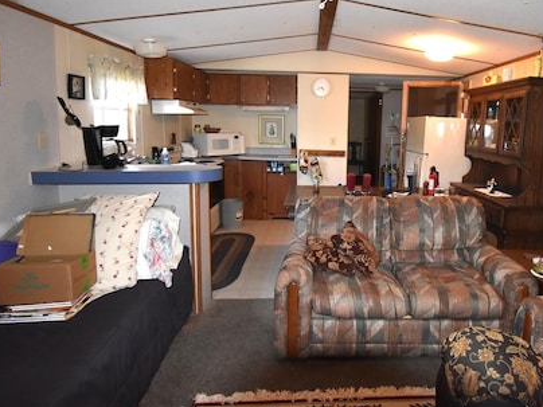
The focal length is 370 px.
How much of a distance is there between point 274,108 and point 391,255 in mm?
3772

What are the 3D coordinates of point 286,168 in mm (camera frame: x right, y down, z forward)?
(271, -552, 5748)

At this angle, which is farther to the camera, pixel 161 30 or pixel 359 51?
pixel 359 51

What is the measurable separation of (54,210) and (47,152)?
598 millimetres

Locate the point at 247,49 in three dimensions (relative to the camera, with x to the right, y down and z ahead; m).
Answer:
(-0.27, -1.92, 4.55)

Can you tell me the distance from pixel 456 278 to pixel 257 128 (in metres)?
4.43

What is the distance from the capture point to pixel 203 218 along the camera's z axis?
3.06 m

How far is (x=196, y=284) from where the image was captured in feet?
10.0

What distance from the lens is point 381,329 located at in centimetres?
226

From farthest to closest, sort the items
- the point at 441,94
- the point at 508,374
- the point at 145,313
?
1. the point at 441,94
2. the point at 145,313
3. the point at 508,374

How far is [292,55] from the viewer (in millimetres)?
5162

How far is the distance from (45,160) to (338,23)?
2.75 metres

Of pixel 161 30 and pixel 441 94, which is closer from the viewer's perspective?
pixel 161 30

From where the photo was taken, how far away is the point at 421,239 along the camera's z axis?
2.71 metres

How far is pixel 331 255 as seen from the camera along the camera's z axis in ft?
8.36

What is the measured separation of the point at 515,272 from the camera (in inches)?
84.3

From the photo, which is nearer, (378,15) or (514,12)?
(514,12)

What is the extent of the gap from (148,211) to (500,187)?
10.7ft

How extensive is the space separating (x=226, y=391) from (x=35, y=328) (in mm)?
974

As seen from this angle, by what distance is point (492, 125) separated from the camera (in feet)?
10.9

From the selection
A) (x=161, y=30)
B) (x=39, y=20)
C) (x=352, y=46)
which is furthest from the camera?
(x=352, y=46)

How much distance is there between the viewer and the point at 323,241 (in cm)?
269

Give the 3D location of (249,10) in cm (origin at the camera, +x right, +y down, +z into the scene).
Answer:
(-17, -157, 294)
